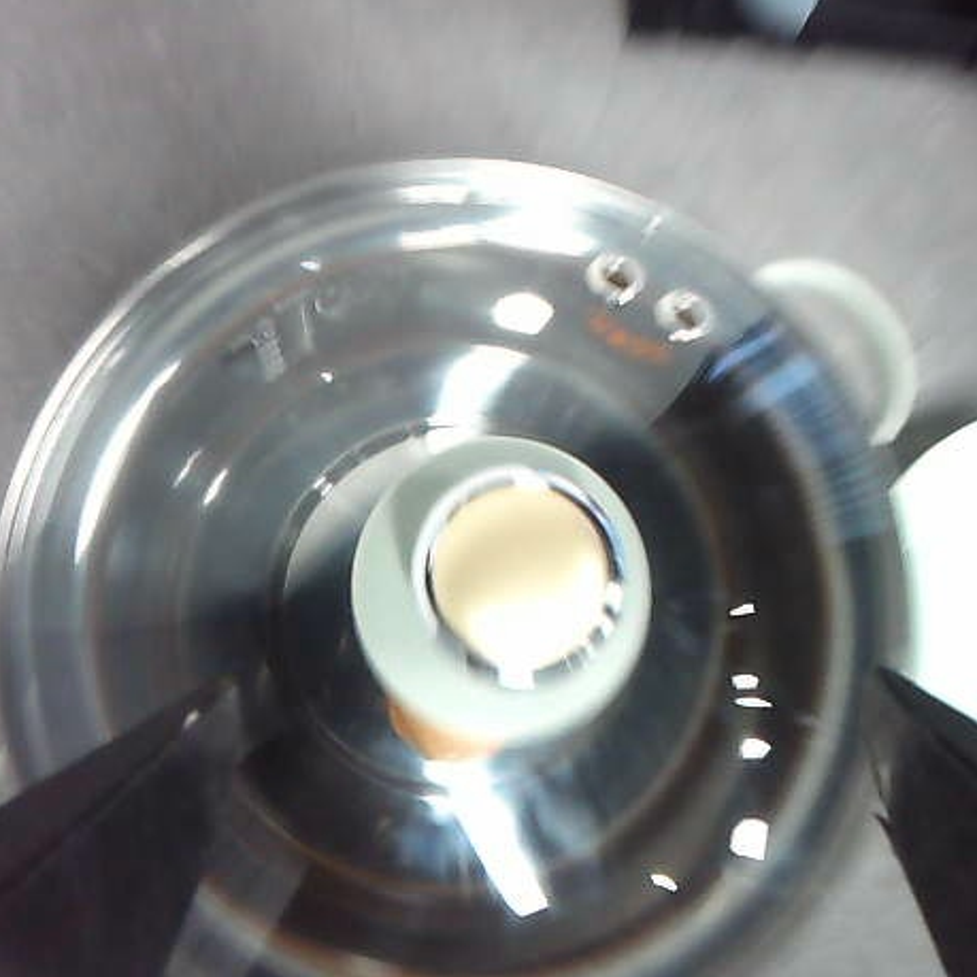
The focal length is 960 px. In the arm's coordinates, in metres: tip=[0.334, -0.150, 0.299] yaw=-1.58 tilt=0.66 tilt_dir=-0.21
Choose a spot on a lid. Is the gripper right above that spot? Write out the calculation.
Lid: at (445, 452)
Going straight down, the gripper lands at: (491, 726)
Offset right in the picture ≈ -0.014 m
Offset up in the picture ≈ 0.063 m
Picture right, in the arm's axes = (cos(yaw), sin(yaw)) = (cos(-1.58), sin(-1.58)) = (-0.009, -1.000)
Picture up, in the arm's axes = (-sin(yaw), cos(yaw)) = (1.000, -0.009)
Move = offset right · picture right + offset up · picture up = -0.014 · (-0.009, -1.000) + 0.063 · (1.000, -0.009) = (0.063, 0.013) m
Target = tip + move = (0.334, -0.150) + (0.063, 0.013) = (0.397, -0.137) m
Length of the move = √(0.063² + 0.013²) = 0.064 m
Lined up (within 0.02 m)? 0.064 ≥ 0.02, so no
